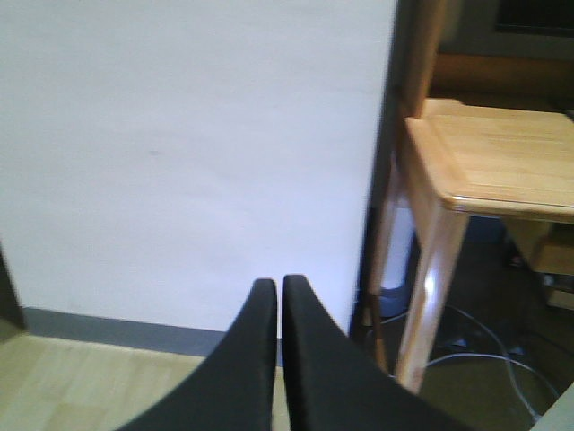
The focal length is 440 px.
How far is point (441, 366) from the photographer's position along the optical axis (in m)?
1.26

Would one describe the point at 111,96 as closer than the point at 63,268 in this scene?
Yes

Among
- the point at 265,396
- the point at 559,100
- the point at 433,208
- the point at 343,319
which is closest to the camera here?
the point at 265,396

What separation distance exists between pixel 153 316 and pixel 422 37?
0.90 metres

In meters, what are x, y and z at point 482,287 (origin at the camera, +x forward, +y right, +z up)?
(1.536, 0.706, -0.306)

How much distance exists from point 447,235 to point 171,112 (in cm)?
55.8

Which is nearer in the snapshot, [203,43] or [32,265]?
[203,43]

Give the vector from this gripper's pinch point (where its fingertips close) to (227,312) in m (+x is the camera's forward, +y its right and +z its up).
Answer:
(1.001, -0.124, -0.256)

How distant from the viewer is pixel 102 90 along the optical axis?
0.87 metres

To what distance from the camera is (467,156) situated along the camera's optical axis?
69.8 centimetres

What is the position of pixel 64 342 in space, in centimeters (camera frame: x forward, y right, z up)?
(120.0, -56.8, -38.5)

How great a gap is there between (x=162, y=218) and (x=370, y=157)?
0.48 metres

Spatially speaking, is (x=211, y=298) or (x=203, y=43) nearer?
(x=203, y=43)

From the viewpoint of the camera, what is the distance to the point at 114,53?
83.1 centimetres

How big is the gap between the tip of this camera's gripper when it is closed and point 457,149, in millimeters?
673

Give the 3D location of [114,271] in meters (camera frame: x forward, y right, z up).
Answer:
(1.095, -0.397, -0.179)

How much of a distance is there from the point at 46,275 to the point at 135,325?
0.838 feet

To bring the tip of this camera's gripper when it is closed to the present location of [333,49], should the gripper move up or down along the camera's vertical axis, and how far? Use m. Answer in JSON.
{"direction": "up", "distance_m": 0.293}

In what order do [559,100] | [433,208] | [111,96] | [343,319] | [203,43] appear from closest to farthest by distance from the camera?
[433,208] < [203,43] < [111,96] < [559,100] < [343,319]

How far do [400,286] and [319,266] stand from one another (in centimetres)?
40.4

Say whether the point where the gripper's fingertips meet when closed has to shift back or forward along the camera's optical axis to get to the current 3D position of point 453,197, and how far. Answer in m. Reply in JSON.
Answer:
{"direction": "forward", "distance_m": 0.471}

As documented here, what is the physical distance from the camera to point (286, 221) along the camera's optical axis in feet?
3.20

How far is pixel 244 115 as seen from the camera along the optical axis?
86.8 cm

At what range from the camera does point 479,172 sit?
649mm

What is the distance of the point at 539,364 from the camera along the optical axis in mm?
1272

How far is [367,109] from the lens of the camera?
83.6 cm

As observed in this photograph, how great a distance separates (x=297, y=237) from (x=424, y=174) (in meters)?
0.39
